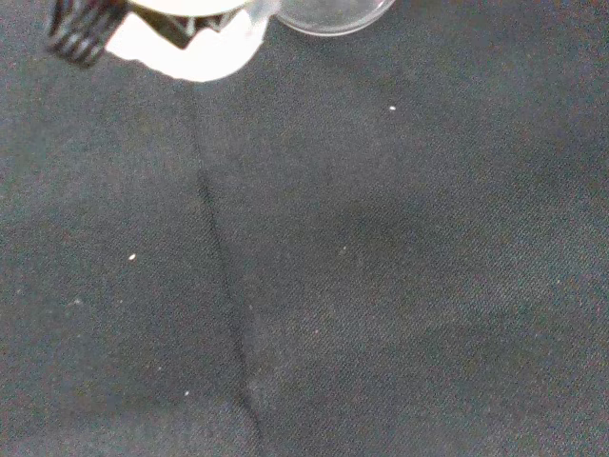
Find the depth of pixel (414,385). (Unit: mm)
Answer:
About 162 millimeters
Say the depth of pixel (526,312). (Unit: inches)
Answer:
About 6.5 inches
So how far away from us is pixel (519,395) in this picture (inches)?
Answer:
About 6.3 inches
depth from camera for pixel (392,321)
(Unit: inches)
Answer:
About 6.5 inches
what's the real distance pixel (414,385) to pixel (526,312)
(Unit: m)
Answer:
About 0.038 meters
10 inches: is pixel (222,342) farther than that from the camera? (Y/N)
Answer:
N
